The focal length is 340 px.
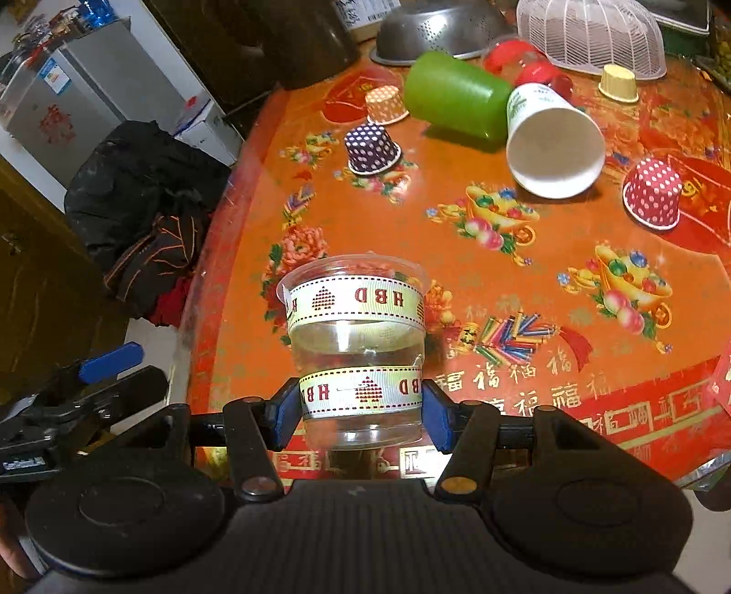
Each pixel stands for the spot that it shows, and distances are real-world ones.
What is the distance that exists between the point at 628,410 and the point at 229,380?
0.27 metres

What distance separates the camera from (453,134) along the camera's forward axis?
0.936ft

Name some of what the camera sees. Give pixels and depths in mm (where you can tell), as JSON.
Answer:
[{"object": "orange flowered table", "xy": [525, 283], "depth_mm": 194}, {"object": "white paper cup", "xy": [551, 136], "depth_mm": 176}, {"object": "clear plastic cup", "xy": [359, 352]}, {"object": "green cup", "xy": [457, 98], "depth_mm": 234}]

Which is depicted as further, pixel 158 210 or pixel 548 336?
pixel 158 210

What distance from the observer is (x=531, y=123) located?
170 mm

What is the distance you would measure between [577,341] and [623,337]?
0.101ft

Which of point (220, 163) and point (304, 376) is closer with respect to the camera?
point (304, 376)

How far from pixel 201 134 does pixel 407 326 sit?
49.15 inches

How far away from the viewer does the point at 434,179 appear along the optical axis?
0.868 ft

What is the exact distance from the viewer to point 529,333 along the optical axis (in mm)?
179

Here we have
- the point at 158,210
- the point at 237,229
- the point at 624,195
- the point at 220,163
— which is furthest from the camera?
the point at 220,163

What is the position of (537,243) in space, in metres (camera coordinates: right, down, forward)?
(0.118, -0.041, 0.203)

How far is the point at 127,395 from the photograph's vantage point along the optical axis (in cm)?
13.1

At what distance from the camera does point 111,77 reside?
0.87 m

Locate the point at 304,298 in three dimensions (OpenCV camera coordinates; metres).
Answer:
(-0.021, -0.002, 0.127)

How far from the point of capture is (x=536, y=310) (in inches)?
7.25

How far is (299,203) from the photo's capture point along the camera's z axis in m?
0.32

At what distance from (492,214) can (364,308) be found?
157 mm
